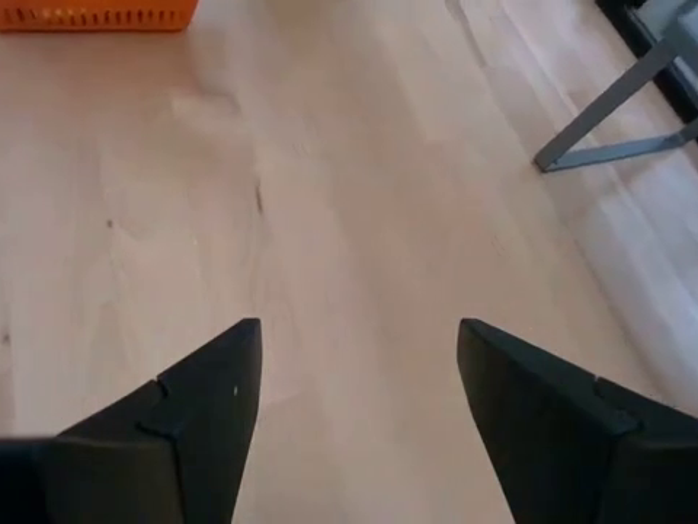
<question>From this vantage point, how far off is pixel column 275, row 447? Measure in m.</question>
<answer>0.233 metres.</answer>
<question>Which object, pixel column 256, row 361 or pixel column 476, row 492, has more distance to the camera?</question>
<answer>Pixel column 476, row 492.</answer>
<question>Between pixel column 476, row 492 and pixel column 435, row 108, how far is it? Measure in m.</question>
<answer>0.284 metres.</answer>
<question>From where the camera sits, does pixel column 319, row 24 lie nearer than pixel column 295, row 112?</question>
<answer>No.</answer>
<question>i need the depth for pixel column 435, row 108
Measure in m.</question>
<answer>0.392 metres.</answer>
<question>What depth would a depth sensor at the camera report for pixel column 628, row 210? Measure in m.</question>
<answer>0.418 metres.</answer>
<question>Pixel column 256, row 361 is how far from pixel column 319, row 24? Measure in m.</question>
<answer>0.371 metres.</answer>
